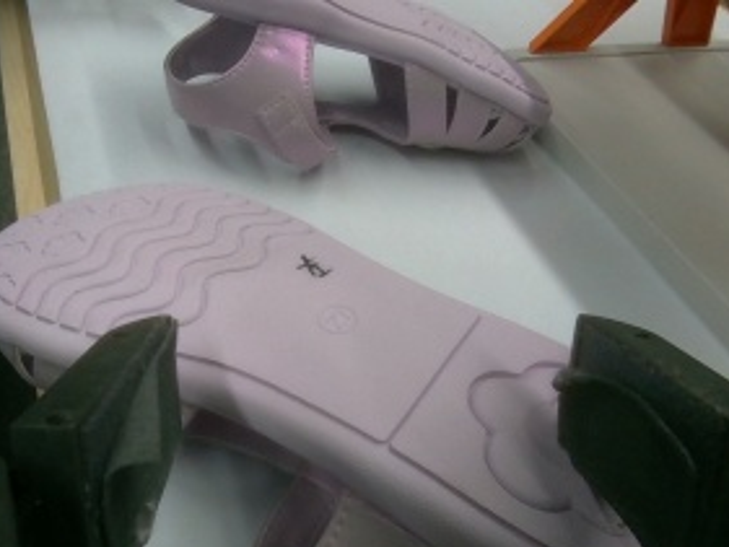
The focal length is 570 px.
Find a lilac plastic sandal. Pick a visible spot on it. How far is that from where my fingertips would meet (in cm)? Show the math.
Where the fingertips would meet: at (362, 343), depth ≈ 11.2 cm
Lilac plastic sandal: at (463, 99), depth ≈ 22.3 cm
Forward = object depth - fingertip depth = 22.3 - 11.2 = 11.1 cm
Right of the fingertips ≈ 4.9 cm
Down from the fingertips ≈ -9.0 cm
Distance = √(forward² + right² + down²) = √(11.1² + 4.9² + (-9.0)²) = 15.1 cm
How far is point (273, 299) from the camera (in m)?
0.13
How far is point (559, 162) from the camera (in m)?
0.27
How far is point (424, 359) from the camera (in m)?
0.11
